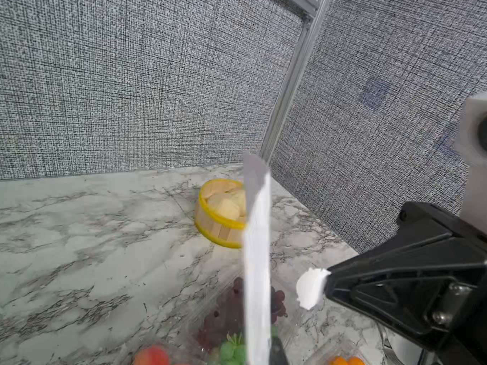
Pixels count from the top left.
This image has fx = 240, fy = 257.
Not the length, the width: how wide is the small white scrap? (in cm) About 1.4 cm.
